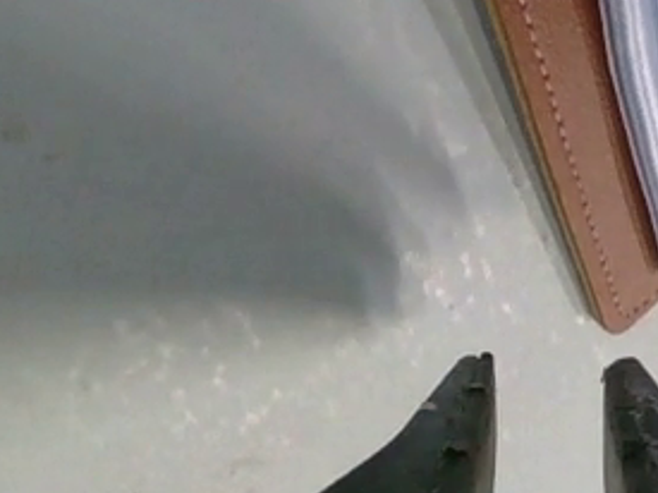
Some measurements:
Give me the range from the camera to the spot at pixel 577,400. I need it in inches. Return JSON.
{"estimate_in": 7.2}
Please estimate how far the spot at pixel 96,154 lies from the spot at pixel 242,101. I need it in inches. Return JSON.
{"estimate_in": 0.7}
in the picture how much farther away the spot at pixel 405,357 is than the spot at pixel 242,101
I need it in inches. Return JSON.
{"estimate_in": 1.4}
